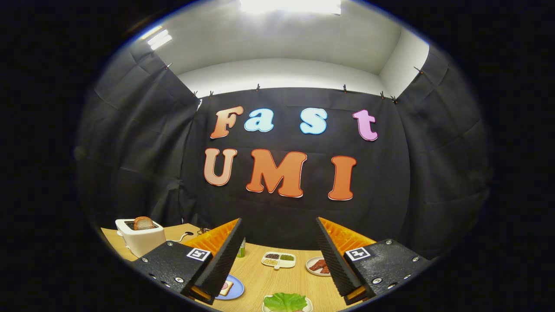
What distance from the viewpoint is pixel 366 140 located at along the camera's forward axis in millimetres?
877

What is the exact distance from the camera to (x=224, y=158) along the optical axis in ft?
3.352

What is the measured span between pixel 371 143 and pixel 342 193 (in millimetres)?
459

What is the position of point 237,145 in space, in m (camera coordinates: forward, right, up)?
(1.032, -0.330, 0.141)

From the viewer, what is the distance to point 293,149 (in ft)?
3.068

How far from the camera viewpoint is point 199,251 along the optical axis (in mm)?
63

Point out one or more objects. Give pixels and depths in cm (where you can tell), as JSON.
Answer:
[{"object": "white tray", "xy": [308, 306]}, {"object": "white divided dish", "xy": [279, 260], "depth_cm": 51.0}, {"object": "leafy greens", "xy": [285, 300]}, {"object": "small green bottle", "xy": [242, 249]}, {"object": "blue plate", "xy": [236, 289]}, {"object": "wooden table", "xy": [260, 277]}]

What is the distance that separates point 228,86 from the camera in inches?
63.05

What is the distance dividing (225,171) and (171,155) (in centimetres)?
59.6

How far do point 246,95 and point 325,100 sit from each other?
731 mm

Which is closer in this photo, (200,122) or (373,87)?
(200,122)

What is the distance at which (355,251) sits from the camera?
6.6 cm

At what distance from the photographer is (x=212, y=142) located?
110.6cm

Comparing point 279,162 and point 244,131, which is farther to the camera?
point 244,131

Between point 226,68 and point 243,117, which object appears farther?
point 226,68

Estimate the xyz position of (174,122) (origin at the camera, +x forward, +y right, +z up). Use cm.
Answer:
(104.2, -103.2, 43.6)

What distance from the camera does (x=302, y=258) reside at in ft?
1.818

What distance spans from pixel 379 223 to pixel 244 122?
4.324 ft
